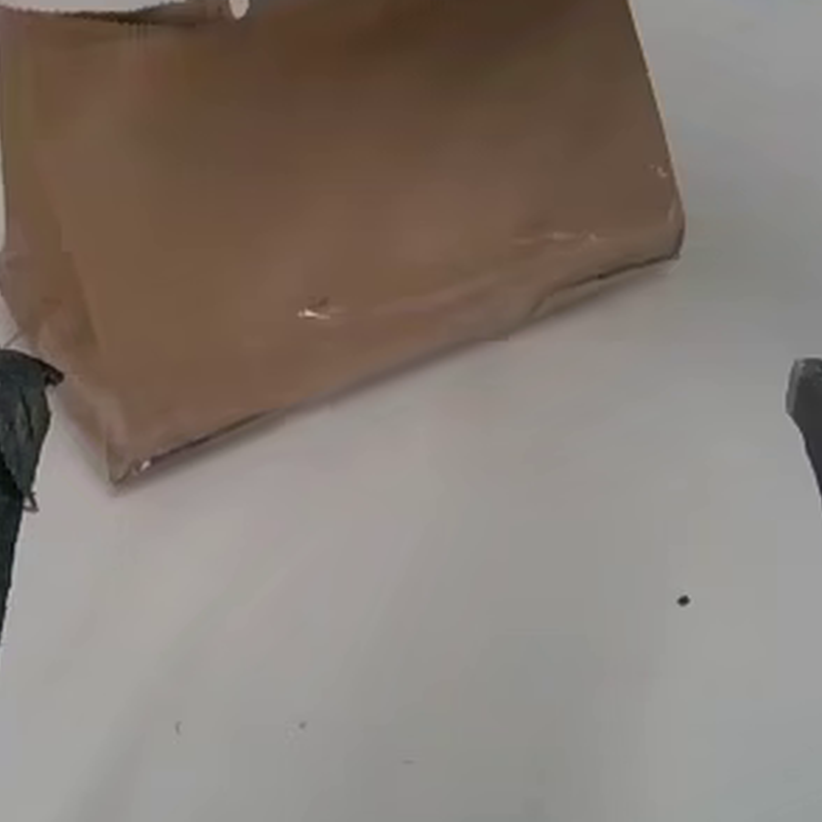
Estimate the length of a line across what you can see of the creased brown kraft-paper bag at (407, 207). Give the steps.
Physical size ≈ 20.4 cm
Opposite edges: (4, 250), (671, 180)
Size in pixels = sqrt((671 - 4)^2 + (250 - 180)^2) = 671 px
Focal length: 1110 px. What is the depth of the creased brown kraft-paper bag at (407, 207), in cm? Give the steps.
Depth = focal length * physical size / size in pixels = 1110 * 20.4 / 671 = 33.7 cm
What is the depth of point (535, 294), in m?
0.35
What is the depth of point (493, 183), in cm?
33.1
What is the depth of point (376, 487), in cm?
32.2
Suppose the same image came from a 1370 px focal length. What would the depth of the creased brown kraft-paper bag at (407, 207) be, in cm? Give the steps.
Depth = focal length * physical size / size in pixels = 1370 * 20.4 / 671 = 41.7 cm
